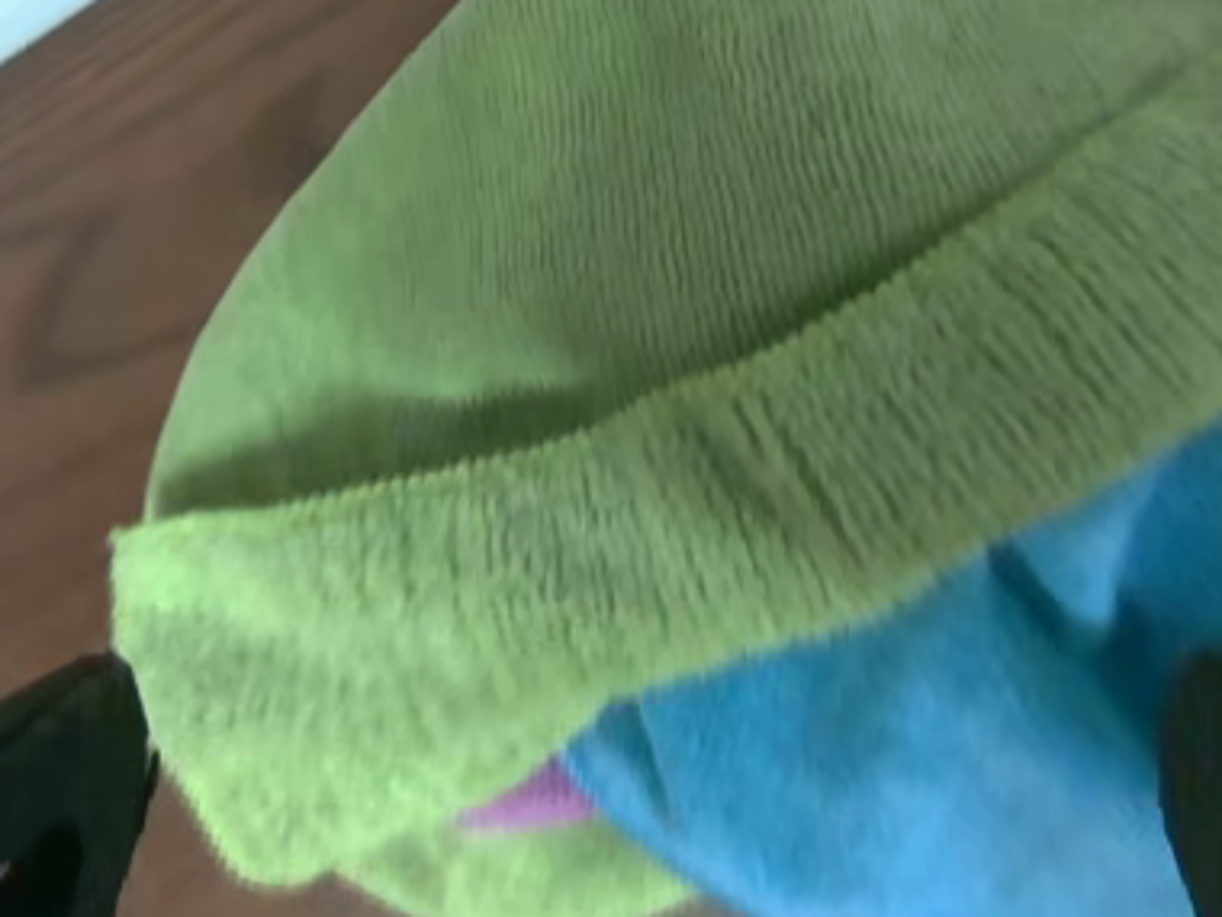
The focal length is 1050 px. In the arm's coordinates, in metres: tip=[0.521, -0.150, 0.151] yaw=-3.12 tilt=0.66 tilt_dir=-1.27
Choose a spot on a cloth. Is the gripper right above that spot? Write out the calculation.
Cloth: at (918, 143)
Going straight down, the gripper lands at: (738, 661)
Offset right in the picture ≈ 0.032 m
Offset up in the picture ≈ 0.079 m
Picture right, in the arm's axes = (cos(yaw), sin(yaw)) = (cos(-3.12), sin(-3.12)) = (-1.000, -0.022)
Picture up, in the arm's axes = (-sin(yaw), cos(yaw)) = (0.022, -1.000)
Move = offset right · picture right + offset up · picture up = 0.032 · (-1.000, -0.022) + 0.079 · (0.022, -1.000) = (-0.030, -0.080) m
Target = tip + move = (0.521, -0.150) + (-0.030, -0.080) = (0.491, -0.230) m
Distance to move = √((-0.030)² + (-0.080)²) = 0.085 m
Lined up (within 0.02 m)? 0.085 ≥ 0.02, so no
